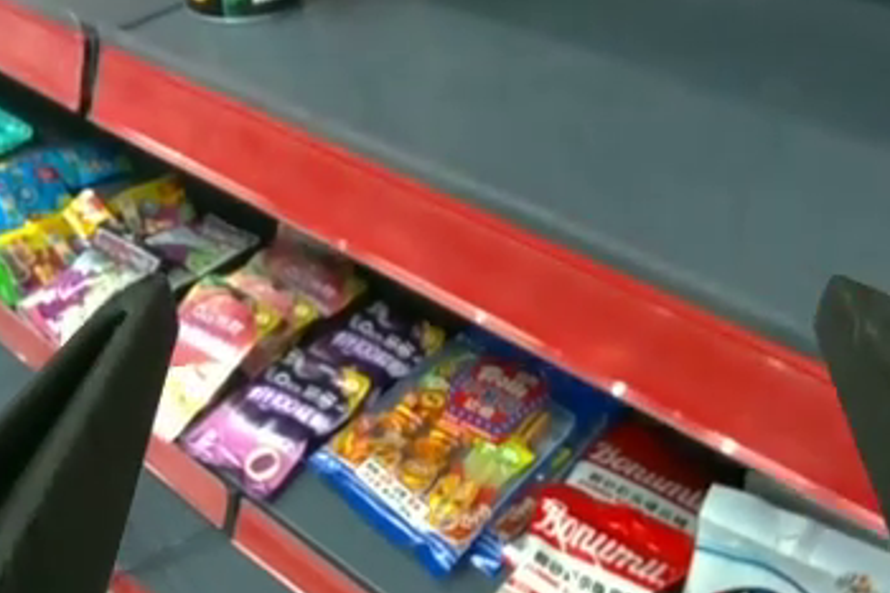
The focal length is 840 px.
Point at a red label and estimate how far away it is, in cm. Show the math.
Position in the image: (596, 530)
Endpoints: (537, 506), (685, 568)
Span in pixels = √((685 - 537)² + (568 - 506)²) = 160 px
Actual span ≈ 12.0 cm
Distance from the camera = focal length × actual span / span in pixels = 840 × 12.0 / 160 = 63.0 cm
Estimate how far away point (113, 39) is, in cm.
43.6
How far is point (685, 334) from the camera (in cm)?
27.7
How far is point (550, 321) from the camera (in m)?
0.305
